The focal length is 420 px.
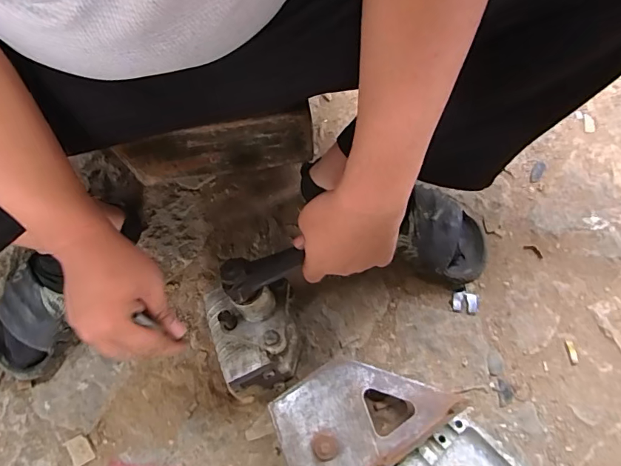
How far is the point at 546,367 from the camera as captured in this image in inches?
24.54

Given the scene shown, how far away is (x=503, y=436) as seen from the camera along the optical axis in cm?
58.5

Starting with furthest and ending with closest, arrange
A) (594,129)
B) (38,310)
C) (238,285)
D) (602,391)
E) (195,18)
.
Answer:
(594,129)
(602,391)
(38,310)
(238,285)
(195,18)

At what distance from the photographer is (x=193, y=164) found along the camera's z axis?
64.1cm

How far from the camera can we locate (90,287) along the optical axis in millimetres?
351

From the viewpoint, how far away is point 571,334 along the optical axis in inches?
25.04

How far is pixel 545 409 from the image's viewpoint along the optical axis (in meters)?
0.60

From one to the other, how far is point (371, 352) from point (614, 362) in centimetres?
33.1

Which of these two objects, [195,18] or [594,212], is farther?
[594,212]

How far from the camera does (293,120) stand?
22.10 inches

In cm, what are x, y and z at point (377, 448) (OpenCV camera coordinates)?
(7.6, 25.3, 51.3)

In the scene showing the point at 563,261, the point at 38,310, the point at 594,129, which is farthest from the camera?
the point at 594,129

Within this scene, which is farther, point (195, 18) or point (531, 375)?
point (531, 375)

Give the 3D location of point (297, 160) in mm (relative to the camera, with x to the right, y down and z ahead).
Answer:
(-22, -116, 668)

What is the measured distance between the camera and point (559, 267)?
67.0cm

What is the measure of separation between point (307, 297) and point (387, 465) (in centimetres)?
23.7

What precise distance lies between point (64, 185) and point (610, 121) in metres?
0.82

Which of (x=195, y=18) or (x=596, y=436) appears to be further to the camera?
(x=596, y=436)

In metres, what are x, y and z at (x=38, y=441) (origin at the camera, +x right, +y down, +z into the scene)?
(-0.379, 0.288, 0.568)

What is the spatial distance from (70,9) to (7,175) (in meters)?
0.14

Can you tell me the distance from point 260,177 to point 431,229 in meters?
0.28

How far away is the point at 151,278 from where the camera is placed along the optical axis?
375 millimetres

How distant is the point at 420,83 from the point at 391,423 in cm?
46.5
